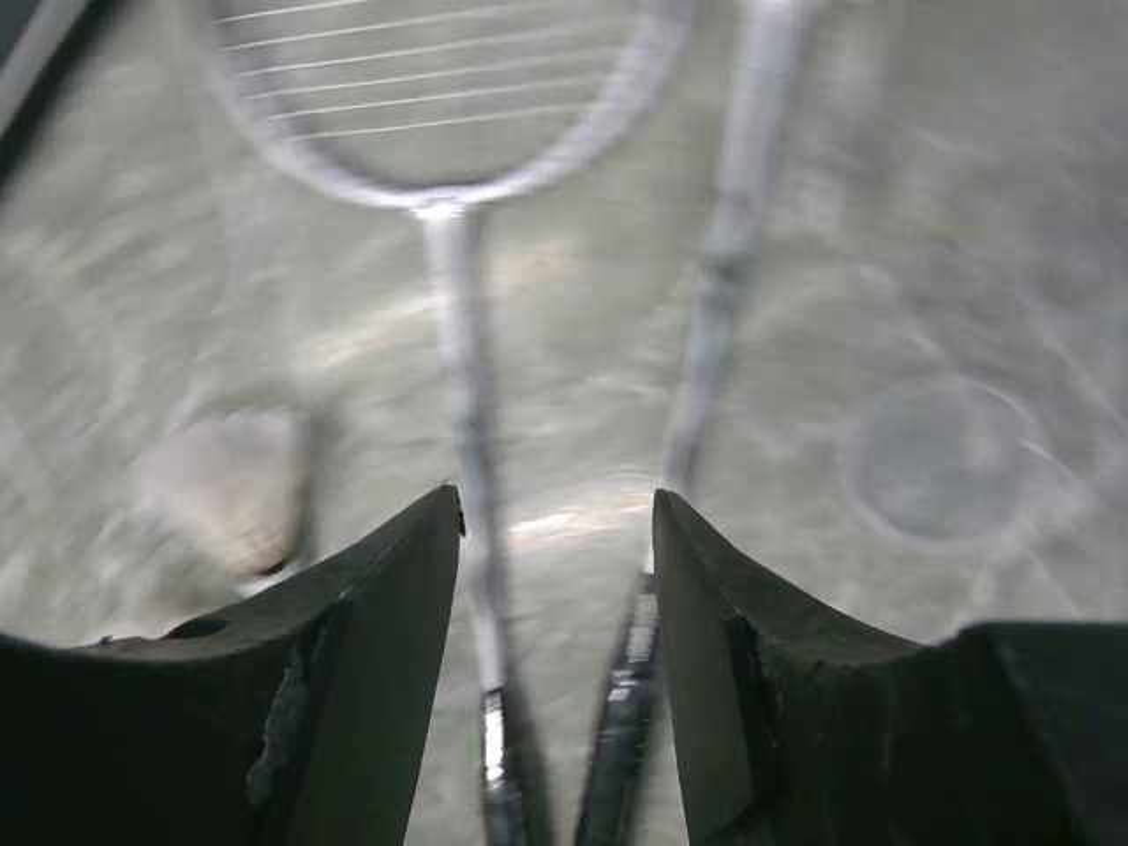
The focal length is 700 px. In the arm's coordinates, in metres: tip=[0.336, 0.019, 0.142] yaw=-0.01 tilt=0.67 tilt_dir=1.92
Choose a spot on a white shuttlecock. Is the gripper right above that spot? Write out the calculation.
White shuttlecock: pixel (224, 480)
Where the gripper would land: (656, 385)
Error right in the picture ≈ -0.209 m
Error up in the picture ≈ -0.057 m
Picture right, in the arm's axes = (cos(yaw), sin(yaw)) = (cos(-0.01), sin(-0.01)) = (1.000, -0.010)
Picture up, in the arm's axes = (-sin(yaw), cos(yaw)) = (0.010, 1.000)
Move = error right · picture right + error up · picture up = -0.209 · (1.000, -0.010) + (-0.057) · (0.010, 1.000) = (-0.210, -0.055) m
Goal = tip + move = (0.336, 0.019) + (-0.210, -0.055) = (0.126, -0.036) m
Distance to move = √((-0.210)² + (-0.055)²) = 0.217 m
Lined up (within 0.02 m)? 0.217 ≥ 0.02, so no
